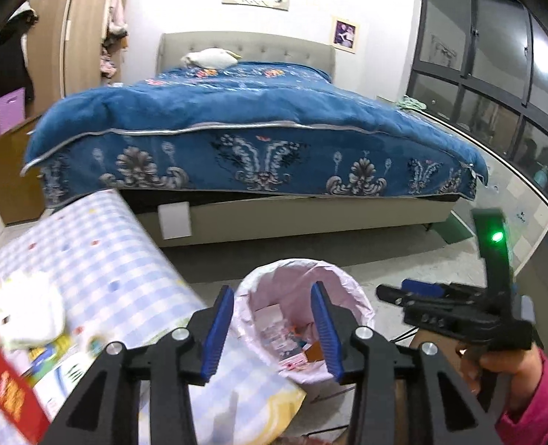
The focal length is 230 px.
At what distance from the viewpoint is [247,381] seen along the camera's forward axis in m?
0.164

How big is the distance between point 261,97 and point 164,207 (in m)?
0.361

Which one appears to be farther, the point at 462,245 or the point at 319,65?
the point at 319,65

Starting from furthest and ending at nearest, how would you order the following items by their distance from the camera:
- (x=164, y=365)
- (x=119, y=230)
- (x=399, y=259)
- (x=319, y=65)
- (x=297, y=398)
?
(x=319, y=65), (x=399, y=259), (x=119, y=230), (x=297, y=398), (x=164, y=365)

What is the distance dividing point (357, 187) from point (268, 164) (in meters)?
0.296

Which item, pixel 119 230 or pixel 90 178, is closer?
pixel 119 230

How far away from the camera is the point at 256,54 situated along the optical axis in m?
1.835

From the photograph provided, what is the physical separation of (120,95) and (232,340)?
0.519 metres

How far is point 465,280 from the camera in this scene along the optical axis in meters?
0.873

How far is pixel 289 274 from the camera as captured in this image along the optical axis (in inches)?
19.33

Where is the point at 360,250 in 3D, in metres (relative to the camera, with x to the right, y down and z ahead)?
(0.383, 0.120, 0.953)

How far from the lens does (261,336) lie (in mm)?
497

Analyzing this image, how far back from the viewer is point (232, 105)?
0.443 meters

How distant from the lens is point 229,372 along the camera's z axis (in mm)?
168

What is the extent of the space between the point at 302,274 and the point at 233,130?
35.1 cm

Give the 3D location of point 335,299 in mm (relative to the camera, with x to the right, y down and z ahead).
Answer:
(142, 173, 486)

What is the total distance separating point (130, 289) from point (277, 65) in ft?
7.537

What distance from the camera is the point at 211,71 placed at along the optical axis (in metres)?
1.553

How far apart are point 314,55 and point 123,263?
2.664 metres

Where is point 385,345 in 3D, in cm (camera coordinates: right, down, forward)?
(4.1, 4.4, 6.7)

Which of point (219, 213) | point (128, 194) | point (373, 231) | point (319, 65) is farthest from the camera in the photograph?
point (319, 65)

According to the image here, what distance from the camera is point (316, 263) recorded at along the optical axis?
0.486 meters
